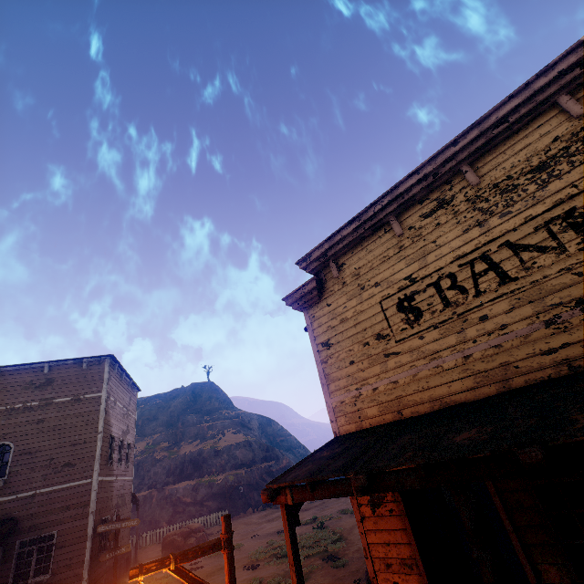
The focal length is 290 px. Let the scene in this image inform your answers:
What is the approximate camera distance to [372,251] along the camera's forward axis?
7.20 metres

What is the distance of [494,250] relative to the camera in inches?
210

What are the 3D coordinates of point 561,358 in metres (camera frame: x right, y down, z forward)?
(4.06, 1.00, 4.40)

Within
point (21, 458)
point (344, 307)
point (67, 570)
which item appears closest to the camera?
point (344, 307)

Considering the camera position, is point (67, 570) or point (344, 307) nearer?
point (344, 307)

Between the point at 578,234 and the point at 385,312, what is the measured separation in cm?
342

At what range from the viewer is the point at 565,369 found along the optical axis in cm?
435

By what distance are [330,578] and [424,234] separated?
12.5 meters

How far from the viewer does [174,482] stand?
108ft

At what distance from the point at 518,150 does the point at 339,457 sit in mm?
6388

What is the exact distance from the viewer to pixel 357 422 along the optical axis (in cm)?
654

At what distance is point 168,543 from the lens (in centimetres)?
1894

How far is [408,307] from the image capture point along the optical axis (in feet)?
20.6

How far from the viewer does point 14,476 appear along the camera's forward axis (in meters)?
13.3

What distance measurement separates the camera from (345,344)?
7203 mm

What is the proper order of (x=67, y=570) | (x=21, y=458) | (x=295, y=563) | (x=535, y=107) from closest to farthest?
(x=295, y=563) < (x=535, y=107) < (x=67, y=570) < (x=21, y=458)

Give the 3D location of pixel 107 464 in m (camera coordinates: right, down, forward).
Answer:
(-9.79, 9.17, 15.48)

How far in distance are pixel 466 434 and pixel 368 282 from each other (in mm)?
4063

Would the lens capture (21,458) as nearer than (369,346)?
No

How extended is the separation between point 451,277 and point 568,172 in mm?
2406

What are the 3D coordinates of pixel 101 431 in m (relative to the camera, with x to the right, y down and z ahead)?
(-9.75, 7.13, 14.97)

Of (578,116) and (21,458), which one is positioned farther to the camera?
(21,458)

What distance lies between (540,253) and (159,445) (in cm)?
4805
